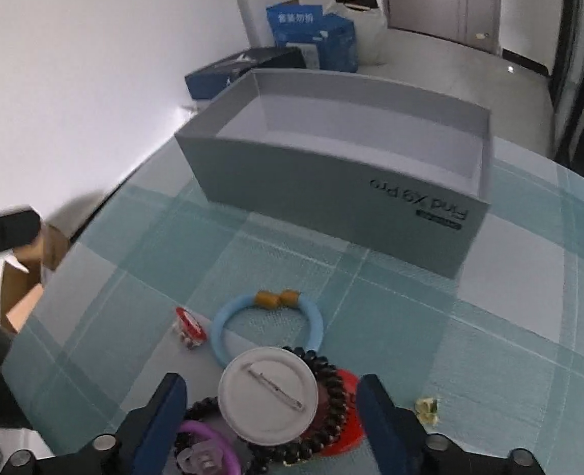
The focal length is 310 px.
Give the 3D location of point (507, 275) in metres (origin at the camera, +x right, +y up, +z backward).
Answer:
(0.131, -0.016, -0.156)

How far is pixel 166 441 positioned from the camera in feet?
0.25

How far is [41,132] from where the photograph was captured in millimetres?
632

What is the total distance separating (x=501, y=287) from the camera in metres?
0.15

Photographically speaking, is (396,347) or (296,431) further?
(396,347)

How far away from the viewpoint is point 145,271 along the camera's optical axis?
0.20m

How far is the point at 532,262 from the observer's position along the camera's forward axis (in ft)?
0.52

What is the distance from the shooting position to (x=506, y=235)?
17.4 cm

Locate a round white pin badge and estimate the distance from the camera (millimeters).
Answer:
(268, 396), 116 millimeters

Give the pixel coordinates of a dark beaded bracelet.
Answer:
[333, 412]

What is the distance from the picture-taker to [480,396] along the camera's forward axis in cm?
11.9

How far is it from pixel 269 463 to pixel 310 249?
122mm

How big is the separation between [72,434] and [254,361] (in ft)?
0.45

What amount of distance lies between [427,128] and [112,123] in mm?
933

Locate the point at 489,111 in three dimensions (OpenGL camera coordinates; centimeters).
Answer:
(12.3, 8.6, -15.9)

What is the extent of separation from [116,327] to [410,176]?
19.0cm

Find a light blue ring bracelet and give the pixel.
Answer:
[265,326]

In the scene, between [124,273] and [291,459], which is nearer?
[291,459]

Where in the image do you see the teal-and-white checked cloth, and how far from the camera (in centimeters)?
[443,341], 14.1 centimeters

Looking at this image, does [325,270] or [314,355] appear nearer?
[314,355]

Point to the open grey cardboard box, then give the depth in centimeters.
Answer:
(346, 178), 14.8 centimeters

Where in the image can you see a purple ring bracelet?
(210, 473)

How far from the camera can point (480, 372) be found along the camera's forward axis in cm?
12.7
